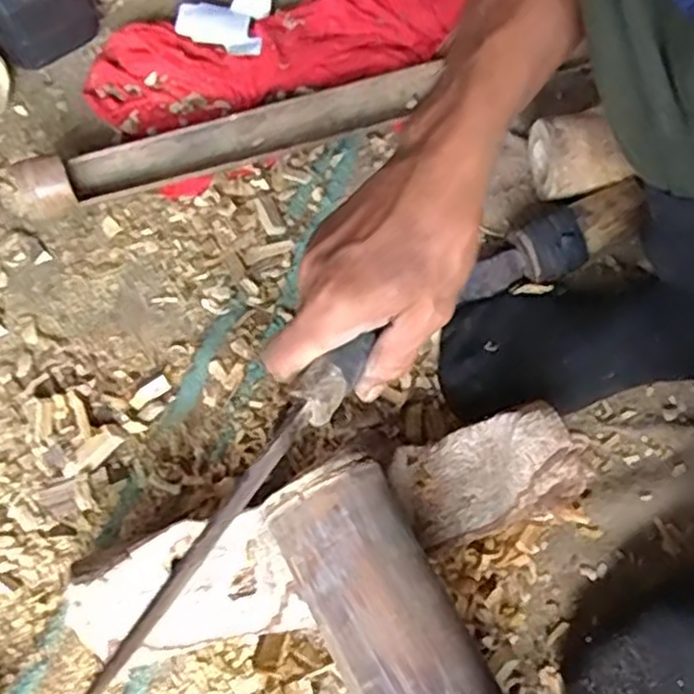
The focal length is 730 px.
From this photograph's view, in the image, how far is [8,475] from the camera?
0.525 metres

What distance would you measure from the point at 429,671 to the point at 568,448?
6.88 inches

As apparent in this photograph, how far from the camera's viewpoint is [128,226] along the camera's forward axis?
2.036 feet

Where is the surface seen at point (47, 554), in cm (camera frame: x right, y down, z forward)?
(-20.7, 14.4, 50.2)

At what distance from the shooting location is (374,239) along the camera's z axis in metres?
0.366

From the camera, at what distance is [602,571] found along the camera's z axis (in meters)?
0.499

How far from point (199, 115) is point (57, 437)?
309 mm

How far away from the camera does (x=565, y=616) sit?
488 millimetres

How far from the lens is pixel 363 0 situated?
70.3 centimetres

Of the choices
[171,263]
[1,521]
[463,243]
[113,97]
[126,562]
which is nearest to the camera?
[463,243]

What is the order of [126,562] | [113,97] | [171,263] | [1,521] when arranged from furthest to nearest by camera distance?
[113,97] > [171,263] > [1,521] > [126,562]

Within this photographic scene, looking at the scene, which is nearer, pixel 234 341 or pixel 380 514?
pixel 380 514

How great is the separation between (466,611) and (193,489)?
20.7cm

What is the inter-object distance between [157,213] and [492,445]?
343 mm

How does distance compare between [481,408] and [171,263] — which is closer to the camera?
[481,408]

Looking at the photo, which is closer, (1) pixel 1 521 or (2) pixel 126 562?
(2) pixel 126 562

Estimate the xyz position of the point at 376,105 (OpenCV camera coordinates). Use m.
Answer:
(0.026, -0.213, 0.662)

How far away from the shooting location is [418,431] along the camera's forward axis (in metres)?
0.537

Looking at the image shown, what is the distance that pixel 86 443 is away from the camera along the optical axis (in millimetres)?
532

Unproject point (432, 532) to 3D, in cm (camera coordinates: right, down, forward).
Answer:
(5.5, 11.9, 46.5)

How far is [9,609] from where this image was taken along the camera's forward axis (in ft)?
1.591

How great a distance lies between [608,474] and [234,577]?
277 millimetres

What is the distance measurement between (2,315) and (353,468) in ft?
1.117
